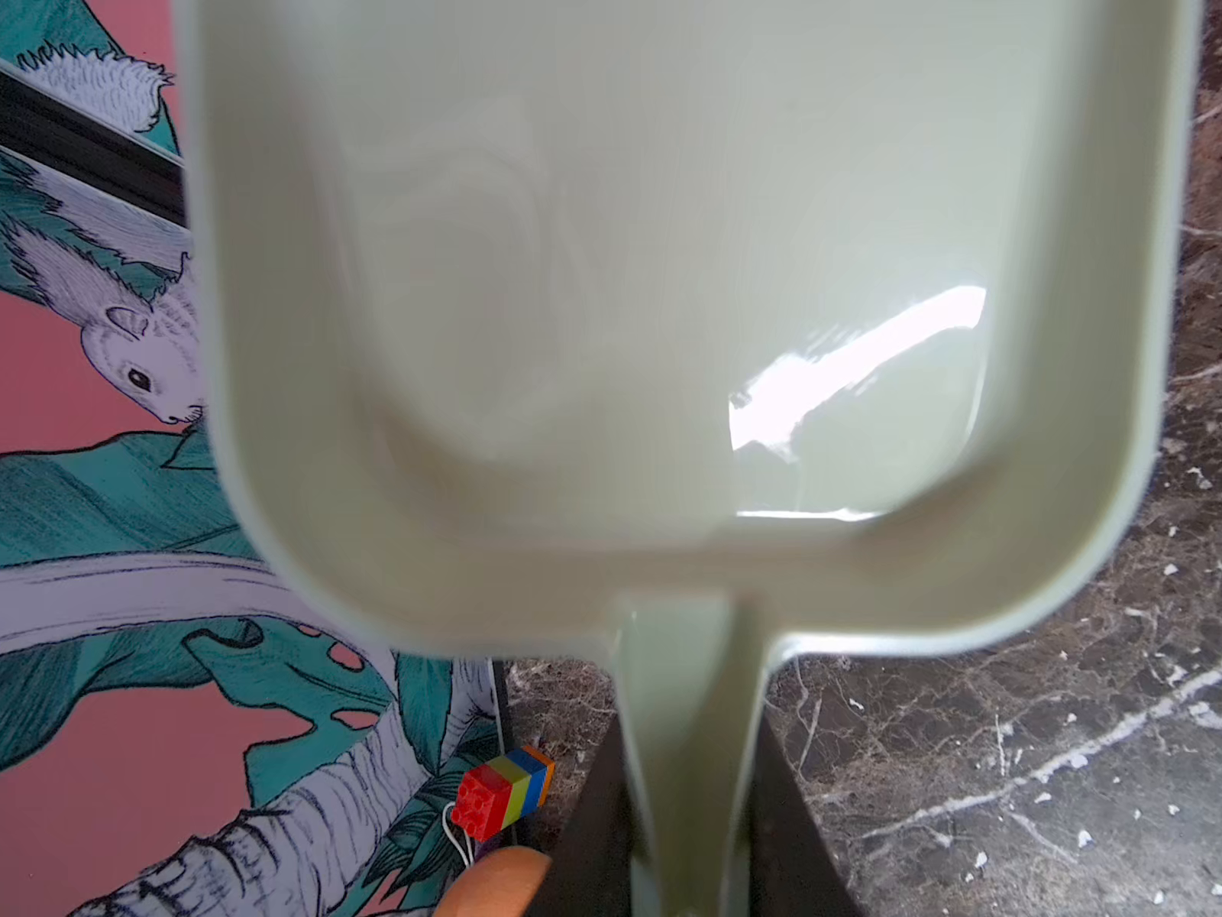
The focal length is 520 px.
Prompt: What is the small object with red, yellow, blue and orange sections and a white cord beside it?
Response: A stack of toy bricks

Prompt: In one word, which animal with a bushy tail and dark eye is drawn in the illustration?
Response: Squirrel

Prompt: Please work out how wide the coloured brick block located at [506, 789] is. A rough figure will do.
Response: 5 cm

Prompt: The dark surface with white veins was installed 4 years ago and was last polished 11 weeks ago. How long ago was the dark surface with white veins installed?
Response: 4 years ago

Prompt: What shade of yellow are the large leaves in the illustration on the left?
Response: They are teal green, not yellow.

